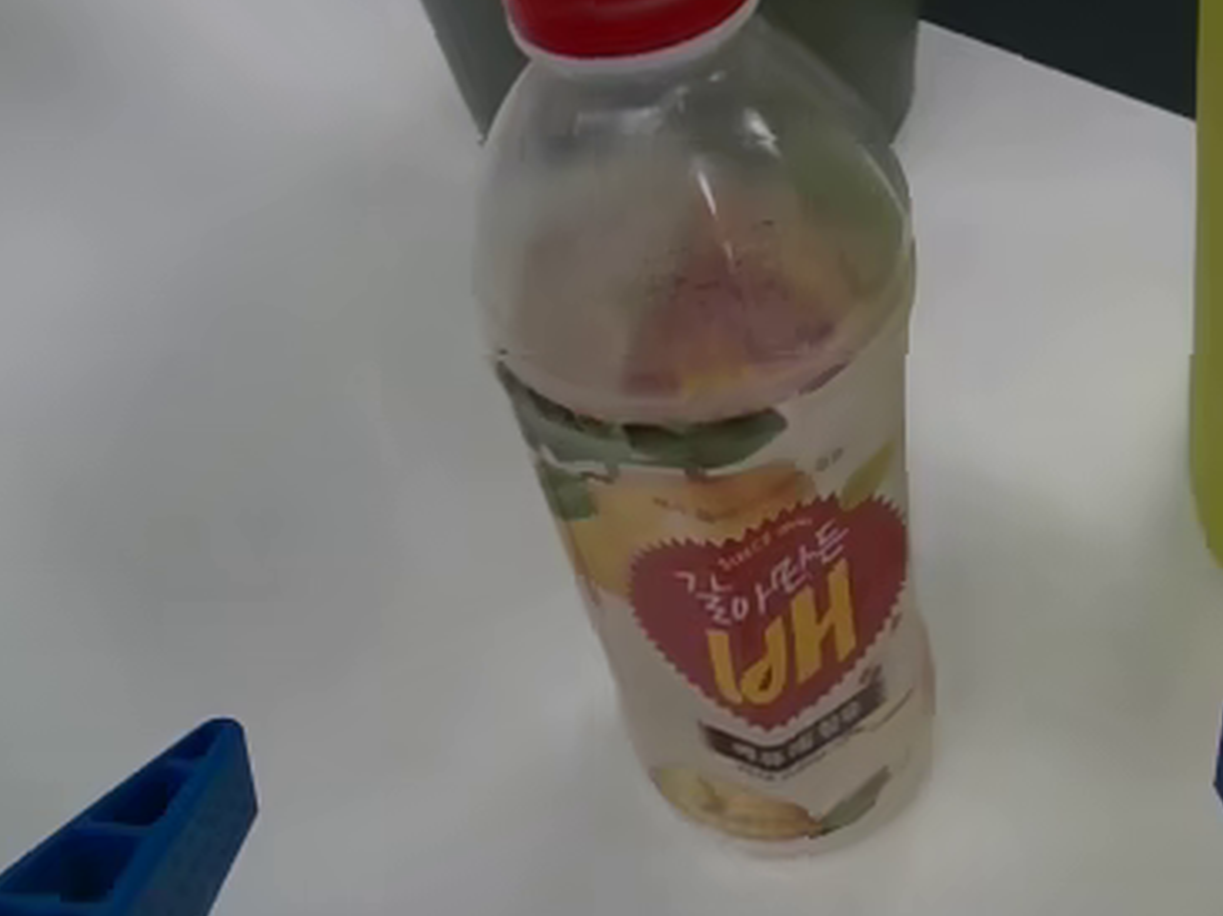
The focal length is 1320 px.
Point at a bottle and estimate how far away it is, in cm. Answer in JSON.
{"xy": [690, 282], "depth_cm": 17.0}
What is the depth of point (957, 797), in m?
0.283
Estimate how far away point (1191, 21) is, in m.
1.732
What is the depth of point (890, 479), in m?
0.213
